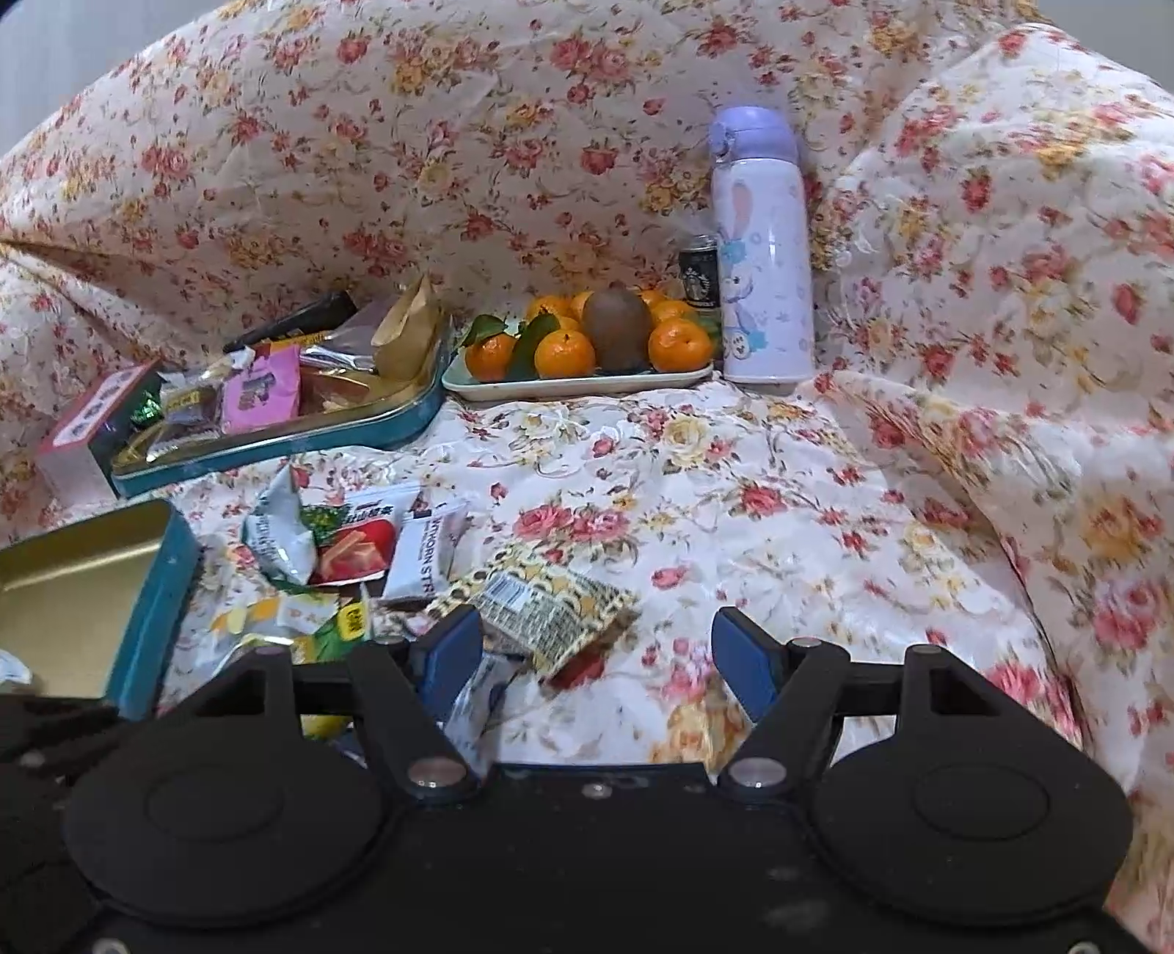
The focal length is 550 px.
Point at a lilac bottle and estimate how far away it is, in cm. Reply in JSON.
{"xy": [764, 250], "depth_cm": 31.4}
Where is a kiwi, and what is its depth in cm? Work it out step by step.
Pixel: (618, 330)
Opposite edges: (583, 326), (650, 334)
Apparent size = √((650 - 583)² + (334 - 326)²) = 67 px
Physical size ≈ 4.6 cm
Depth = focal length × physical size / apparent size = 550 × 4.6 / 67 = 37.8 cm
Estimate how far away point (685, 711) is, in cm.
17.3
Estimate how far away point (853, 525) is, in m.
0.234
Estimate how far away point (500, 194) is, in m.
0.384
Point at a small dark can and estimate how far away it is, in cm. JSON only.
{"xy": [698, 279], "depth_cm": 38.6}
